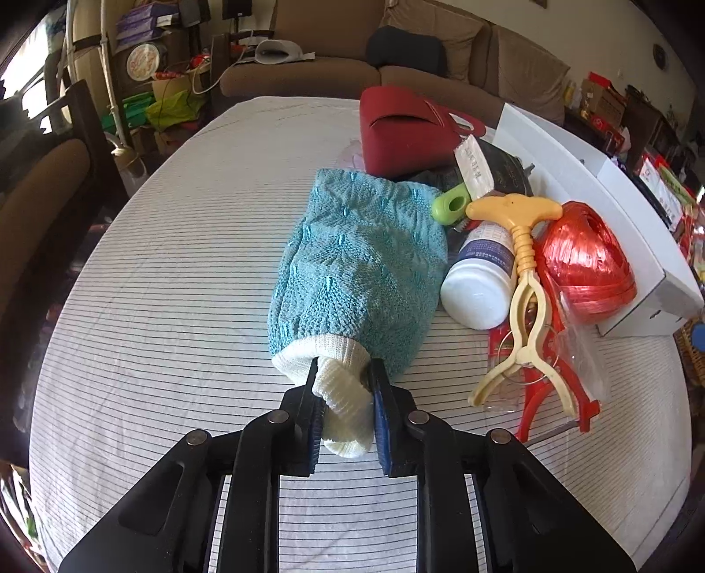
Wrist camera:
Input: The point at (262, 213) — depth (metres)? Just the number.
Output: 0.223
Input: The point at (212, 413) — depth (metres)? Just the number.
Output: 0.128
Input: The point at (171, 346) — depth (metres)? Just the number.
Output: 0.146
